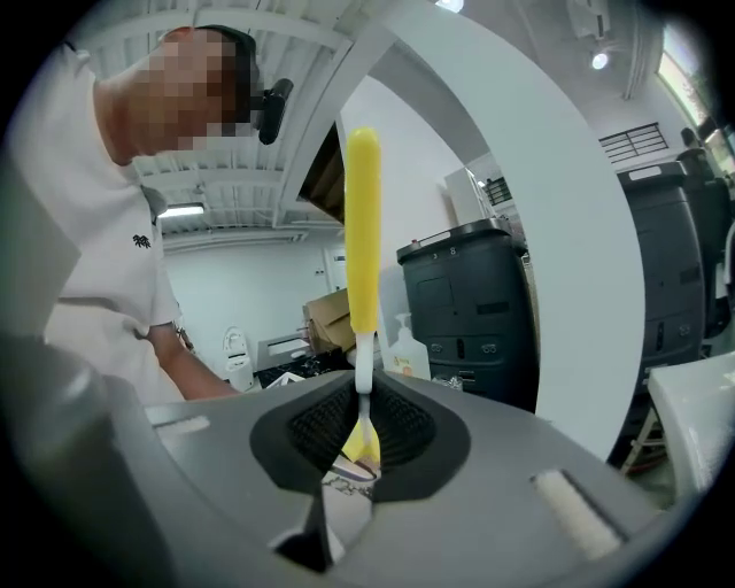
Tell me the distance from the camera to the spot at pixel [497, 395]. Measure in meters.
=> 0.54 m
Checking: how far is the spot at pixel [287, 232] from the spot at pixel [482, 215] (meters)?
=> 3.21 m
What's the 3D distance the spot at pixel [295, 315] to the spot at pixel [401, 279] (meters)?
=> 2.88 m
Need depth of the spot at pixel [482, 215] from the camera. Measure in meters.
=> 1.41 m
